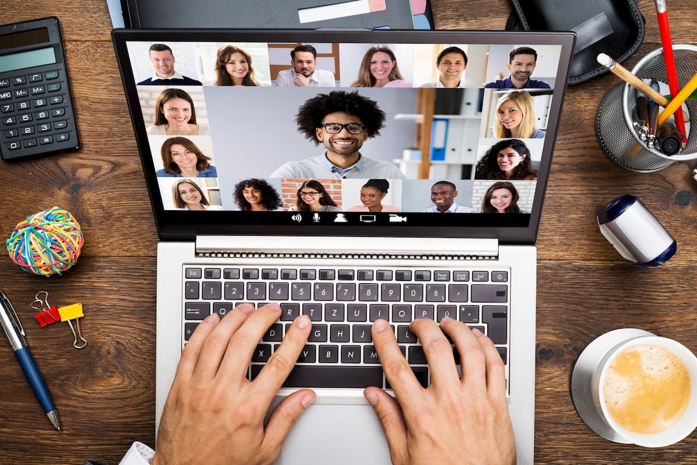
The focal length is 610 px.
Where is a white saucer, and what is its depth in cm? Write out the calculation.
Position in the image: (588, 374)
Edges: (589, 426), (607, 332)
Size in pixels = √((607 − 589)² + (426 − 332)²) = 96 px
True size ≈ 8.4 cm
Distance from the camera = focal length × true size / size in pixels = 610 × 8.4 / 96 = 53.4 cm
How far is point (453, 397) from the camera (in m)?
0.493
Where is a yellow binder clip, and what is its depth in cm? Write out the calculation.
Position in the image: (73, 315)
Edges: (68, 305), (81, 348)
Size in pixels = √((81 − 68)² + (348 − 305)²) = 45 px
True size ≈ 4.1 cm
Distance from the camera = focal length × true size / size in pixels = 610 × 4.1 / 45 = 55.6 cm
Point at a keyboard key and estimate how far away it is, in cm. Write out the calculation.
Position in the image: (330, 376)
Edges: (251, 374), (381, 377)
Size in pixels = √((381 − 251)² + (377 − 374)²) = 130 px
True size ≈ 10.9 cm
Distance from the camera = focal length × true size / size in pixels = 610 × 10.9 / 130 = 51.1 cm
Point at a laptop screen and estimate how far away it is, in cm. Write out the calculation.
Position in the image: (347, 131)
Edges: (135, 128), (553, 134)
Size in pixels = √((553 − 135)² + (134 − 128)²) = 418 px
True size ≈ 32.9 cm
Distance from the camera = focal length × true size / size in pixels = 610 × 32.9 / 418 = 48.0 cm
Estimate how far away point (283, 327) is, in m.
0.516
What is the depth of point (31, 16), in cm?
55.9
